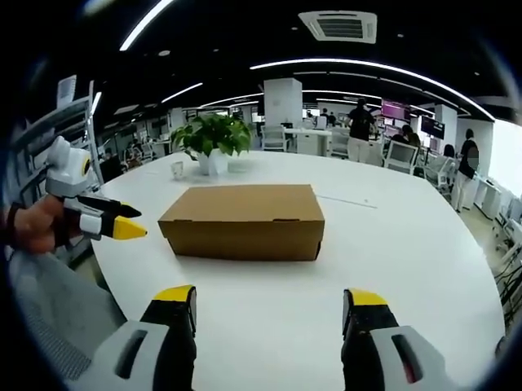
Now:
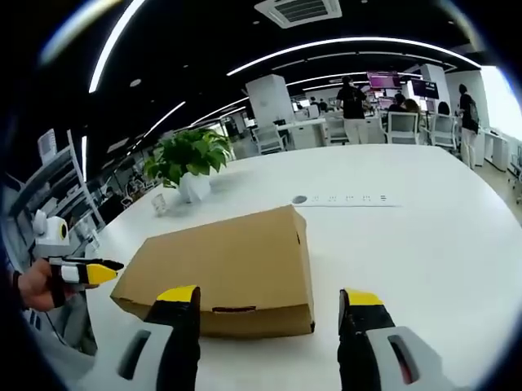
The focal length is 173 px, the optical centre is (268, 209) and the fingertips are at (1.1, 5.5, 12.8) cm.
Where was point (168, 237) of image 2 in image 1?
[210, 189]
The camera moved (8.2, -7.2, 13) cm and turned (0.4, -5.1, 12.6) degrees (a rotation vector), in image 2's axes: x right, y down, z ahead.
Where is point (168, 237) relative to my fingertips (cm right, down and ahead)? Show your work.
In image 1: (210, 189)
Lens distortion: too large to triangulate
Depth by eye ≈ 26.5 cm
Right of the camera ≈ -17.7 cm
Down from the camera ≈ 4.9 cm
From the fingertips = (right, down, depth) − fingertips = (-17.7, 4.9, 26.5) − (1.1, 5.5, 12.8) = (-18.8, -0.6, 13.7) cm
Between the fingers? no
